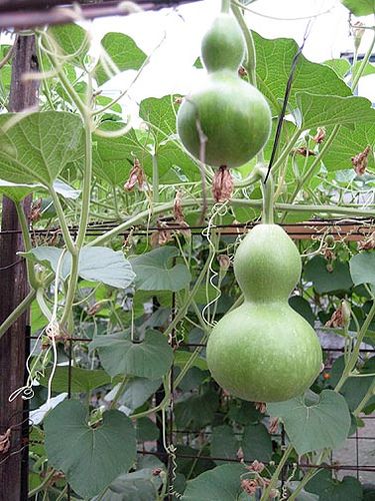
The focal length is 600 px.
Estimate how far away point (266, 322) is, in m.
0.506
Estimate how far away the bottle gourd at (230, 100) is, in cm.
40.4
